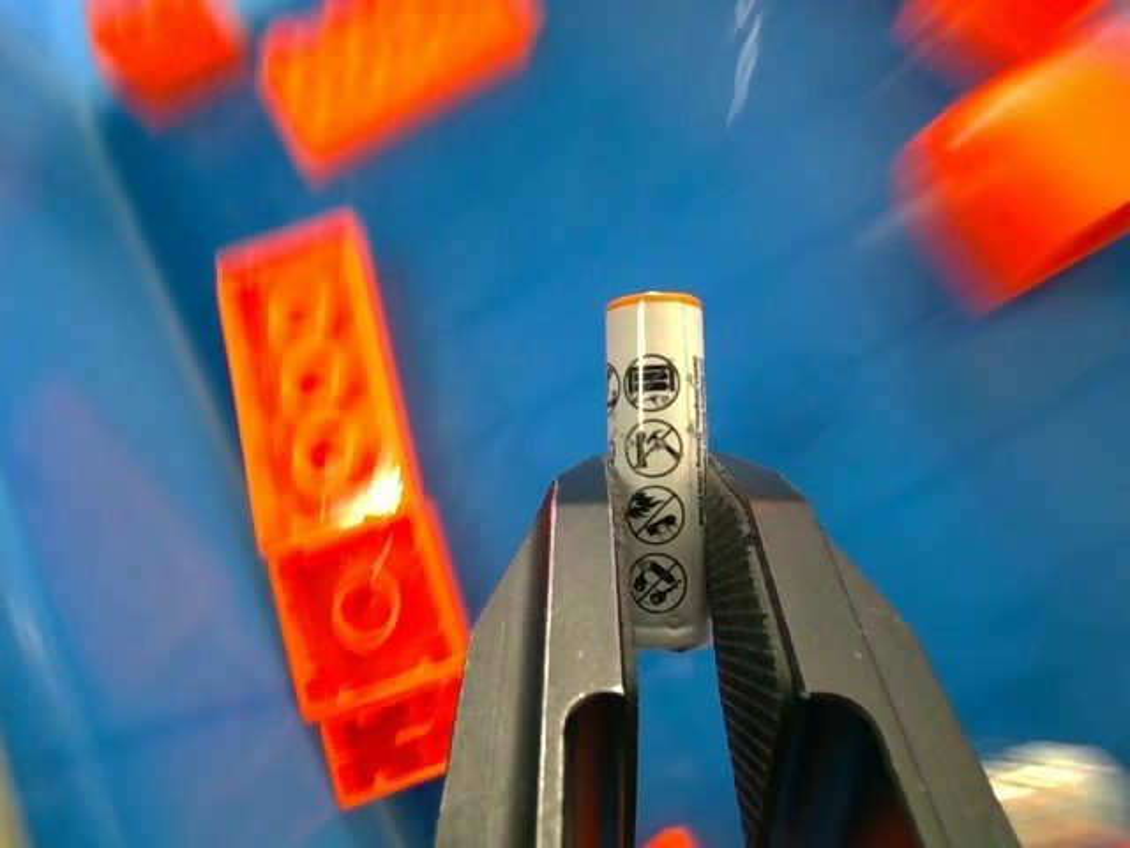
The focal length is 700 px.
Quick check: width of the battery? Maybe 12 mm.
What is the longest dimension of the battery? It measures roughly 49 mm.
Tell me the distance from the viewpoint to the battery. Approximately 97 mm.
